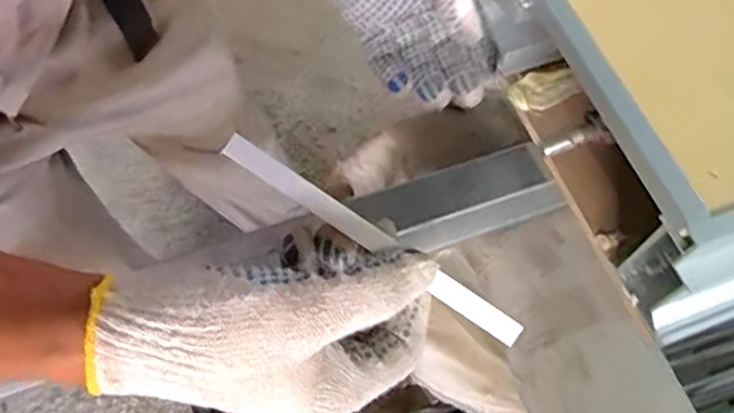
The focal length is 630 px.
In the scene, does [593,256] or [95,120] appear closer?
[593,256]

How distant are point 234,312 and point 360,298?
5.0 centimetres

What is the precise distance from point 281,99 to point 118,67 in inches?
34.20

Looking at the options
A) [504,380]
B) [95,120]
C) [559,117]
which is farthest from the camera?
[95,120]

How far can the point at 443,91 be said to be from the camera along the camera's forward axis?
0.398 m

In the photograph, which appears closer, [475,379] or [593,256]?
[593,256]

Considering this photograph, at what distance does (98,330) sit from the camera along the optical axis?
237 mm

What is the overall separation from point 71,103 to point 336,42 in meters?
1.021

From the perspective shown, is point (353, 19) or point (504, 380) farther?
point (504, 380)

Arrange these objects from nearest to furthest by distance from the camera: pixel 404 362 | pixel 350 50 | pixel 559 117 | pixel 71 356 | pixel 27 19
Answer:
pixel 71 356 → pixel 404 362 → pixel 559 117 → pixel 27 19 → pixel 350 50

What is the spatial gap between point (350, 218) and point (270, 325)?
70mm

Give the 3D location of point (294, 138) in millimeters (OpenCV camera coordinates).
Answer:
(-162, -154, 1416)

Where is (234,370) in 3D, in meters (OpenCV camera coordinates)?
(-0.051, 0.064, 0.244)

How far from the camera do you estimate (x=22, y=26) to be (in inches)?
18.29

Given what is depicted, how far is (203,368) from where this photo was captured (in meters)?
0.243

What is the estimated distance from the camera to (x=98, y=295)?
0.814 feet

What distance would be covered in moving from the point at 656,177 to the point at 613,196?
0.240ft

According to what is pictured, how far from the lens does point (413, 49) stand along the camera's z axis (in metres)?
0.415

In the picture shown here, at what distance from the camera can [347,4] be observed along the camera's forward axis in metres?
0.399

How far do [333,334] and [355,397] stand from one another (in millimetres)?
38

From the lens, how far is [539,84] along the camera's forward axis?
37.1cm

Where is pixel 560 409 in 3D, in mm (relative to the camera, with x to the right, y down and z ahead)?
(108, 113, 350)

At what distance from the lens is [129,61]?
569mm
